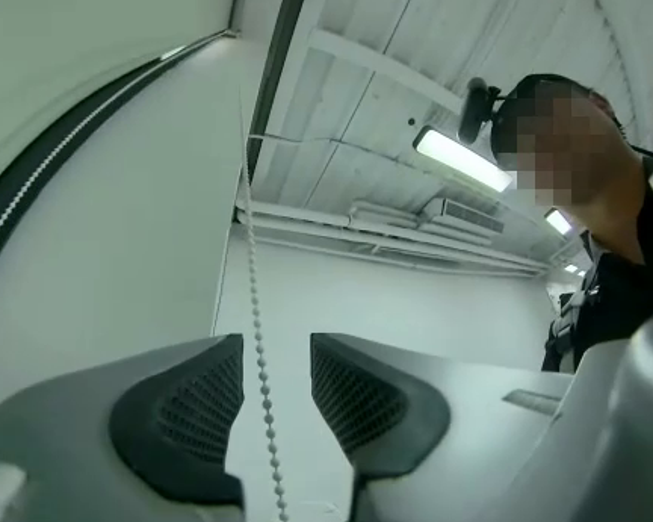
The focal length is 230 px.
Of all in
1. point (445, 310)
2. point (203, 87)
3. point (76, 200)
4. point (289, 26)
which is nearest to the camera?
point (76, 200)

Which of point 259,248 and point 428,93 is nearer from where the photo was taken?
point 428,93

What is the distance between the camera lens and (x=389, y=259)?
8.030ft

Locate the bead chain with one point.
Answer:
[259, 344]

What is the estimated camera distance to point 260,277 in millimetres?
1829

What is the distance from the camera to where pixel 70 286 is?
0.11m

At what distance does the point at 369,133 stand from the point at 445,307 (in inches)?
82.61

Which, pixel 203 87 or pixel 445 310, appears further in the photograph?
pixel 445 310

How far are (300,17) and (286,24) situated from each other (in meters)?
0.14

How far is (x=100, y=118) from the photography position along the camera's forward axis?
7.01 inches

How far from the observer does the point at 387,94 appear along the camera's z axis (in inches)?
51.09

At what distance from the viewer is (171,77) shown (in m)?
0.31

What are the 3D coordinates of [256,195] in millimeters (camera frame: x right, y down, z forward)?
(-548, -515, 1692)

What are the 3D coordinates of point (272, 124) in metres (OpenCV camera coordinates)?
(-0.294, -0.816, 1.187)

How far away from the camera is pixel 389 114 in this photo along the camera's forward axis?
142.1 cm

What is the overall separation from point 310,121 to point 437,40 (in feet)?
3.24

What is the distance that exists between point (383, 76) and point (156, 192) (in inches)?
62.11

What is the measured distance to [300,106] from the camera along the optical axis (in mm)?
1284
